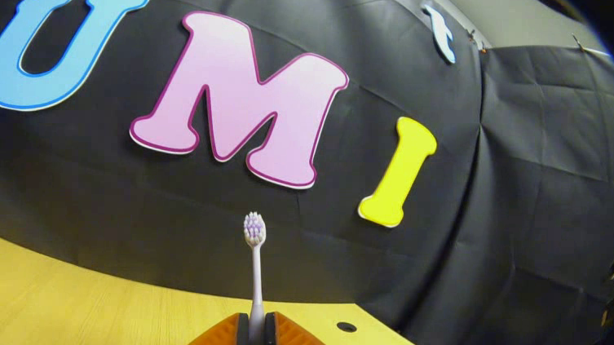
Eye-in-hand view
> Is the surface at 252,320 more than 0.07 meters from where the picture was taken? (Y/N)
Y
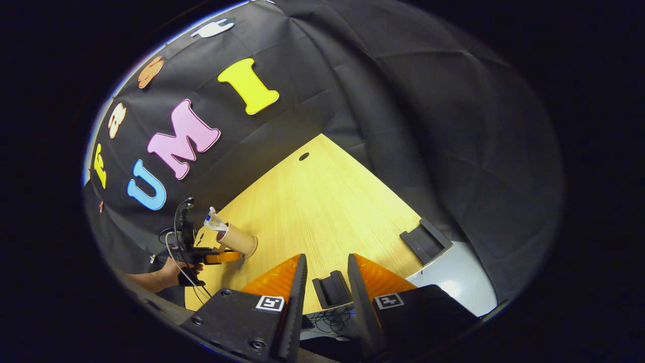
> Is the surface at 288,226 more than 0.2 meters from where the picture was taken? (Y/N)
Y
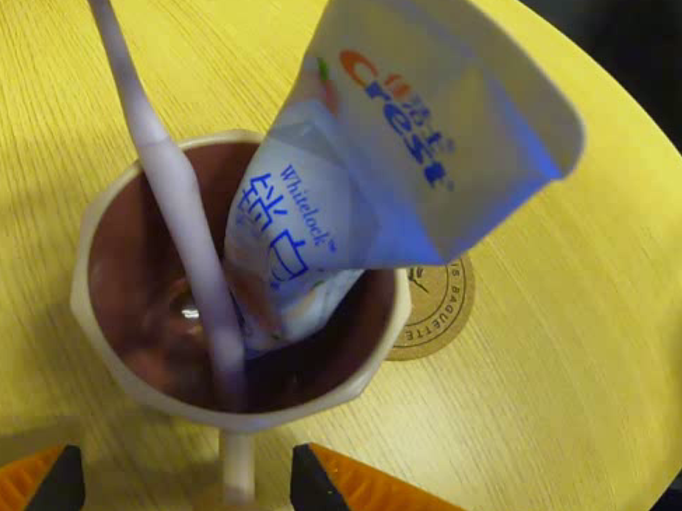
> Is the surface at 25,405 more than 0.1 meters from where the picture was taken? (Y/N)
Y
